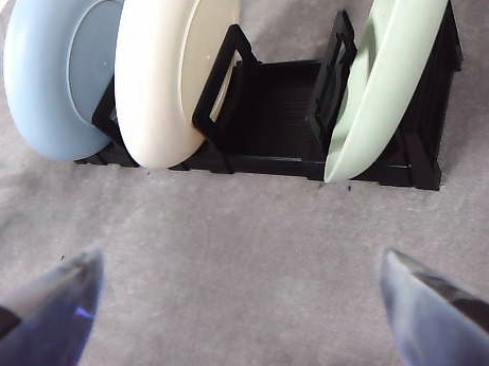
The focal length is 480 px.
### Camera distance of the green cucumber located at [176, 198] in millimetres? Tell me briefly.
I can't see the green cucumber here.

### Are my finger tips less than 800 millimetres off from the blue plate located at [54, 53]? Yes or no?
Yes.

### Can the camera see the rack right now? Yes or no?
Yes.

